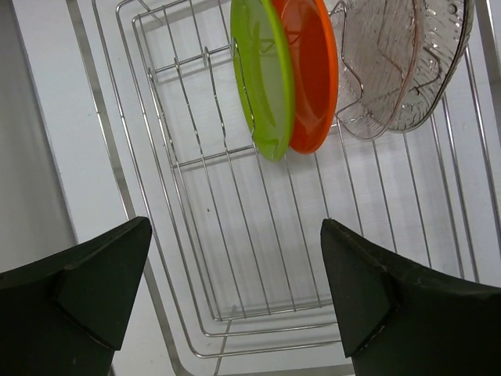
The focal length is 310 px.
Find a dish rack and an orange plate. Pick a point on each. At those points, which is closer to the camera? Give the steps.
Dish rack: at (239, 276), depth ≈ 38.3 cm
Orange plate: at (311, 82), depth ≈ 22.1 cm
Compare the depths: 22.1 < 38.3
Closer to the camera: orange plate
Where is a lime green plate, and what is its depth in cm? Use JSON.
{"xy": [258, 33], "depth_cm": 23.1}
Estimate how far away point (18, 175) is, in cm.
39.5
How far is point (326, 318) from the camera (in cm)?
36.9
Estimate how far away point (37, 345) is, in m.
0.07
